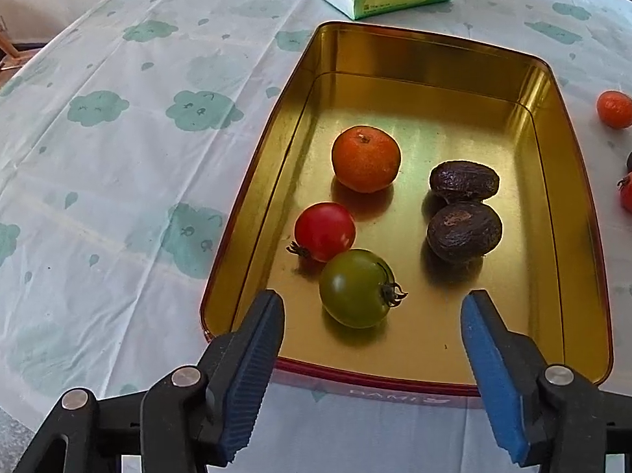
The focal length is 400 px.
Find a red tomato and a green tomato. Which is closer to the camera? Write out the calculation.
Red tomato: pixel (323, 230), depth ~ 19.7 cm
Green tomato: pixel (359, 289), depth ~ 17.1 cm
Comparison: 17.1 < 19.7
Closer to the camera: green tomato
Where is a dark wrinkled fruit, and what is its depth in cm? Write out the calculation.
Location: (464, 230)
Edge pixels: (429, 244), (498, 217)
Apparent span = sqrt((498 - 429)**2 + (244 - 217)**2) = 74 px
Real span ~ 3.9 cm
Depth = focal length * real span / apparent span = 400 * 3.9 / 74 = 21.1 cm
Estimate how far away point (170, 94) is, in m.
0.288
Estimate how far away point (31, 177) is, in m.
0.227
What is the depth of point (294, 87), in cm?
24.0
